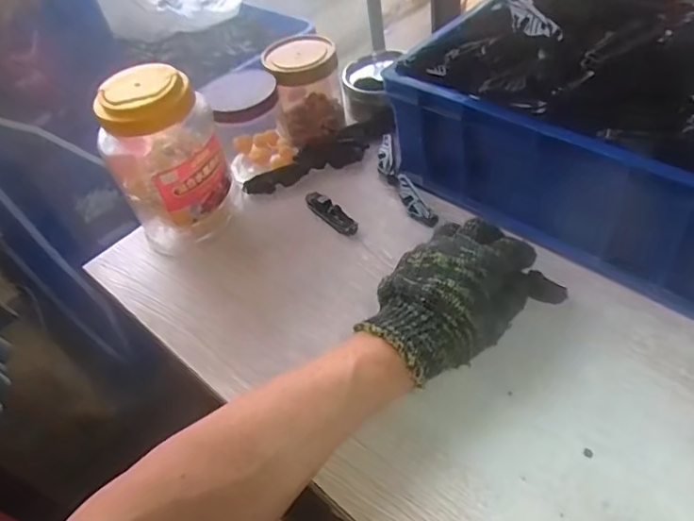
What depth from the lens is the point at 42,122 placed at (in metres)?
0.938

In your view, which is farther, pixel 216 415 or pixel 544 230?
pixel 544 230

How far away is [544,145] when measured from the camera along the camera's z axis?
1.407ft

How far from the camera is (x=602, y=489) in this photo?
1.168 feet

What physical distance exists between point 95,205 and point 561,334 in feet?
3.114

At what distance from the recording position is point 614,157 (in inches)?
15.45

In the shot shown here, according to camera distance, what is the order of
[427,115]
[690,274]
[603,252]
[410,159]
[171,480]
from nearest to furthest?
[171,480] < [690,274] < [603,252] < [427,115] < [410,159]

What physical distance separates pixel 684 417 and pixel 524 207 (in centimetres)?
21.4

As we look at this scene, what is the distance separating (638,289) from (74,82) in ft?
3.074

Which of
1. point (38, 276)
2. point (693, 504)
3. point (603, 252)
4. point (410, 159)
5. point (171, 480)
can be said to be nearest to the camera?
point (171, 480)

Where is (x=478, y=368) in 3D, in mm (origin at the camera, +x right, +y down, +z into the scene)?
(105, 86, 424)

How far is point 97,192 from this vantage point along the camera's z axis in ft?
3.462

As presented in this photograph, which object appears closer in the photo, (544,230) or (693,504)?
(693,504)

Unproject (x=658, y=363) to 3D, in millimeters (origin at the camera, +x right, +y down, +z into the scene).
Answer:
(238, 79, 407)

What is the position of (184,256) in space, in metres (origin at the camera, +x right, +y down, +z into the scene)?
(-0.170, -0.004, 0.557)

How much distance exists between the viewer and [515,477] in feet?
1.213

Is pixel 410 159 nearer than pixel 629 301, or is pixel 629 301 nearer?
pixel 629 301

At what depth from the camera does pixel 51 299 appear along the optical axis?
3.690ft

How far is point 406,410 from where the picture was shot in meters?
0.407

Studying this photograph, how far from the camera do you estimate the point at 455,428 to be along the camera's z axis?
1.304ft

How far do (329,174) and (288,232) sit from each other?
0.100 m

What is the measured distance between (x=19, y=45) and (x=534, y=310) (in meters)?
0.812

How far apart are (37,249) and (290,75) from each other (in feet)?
2.339
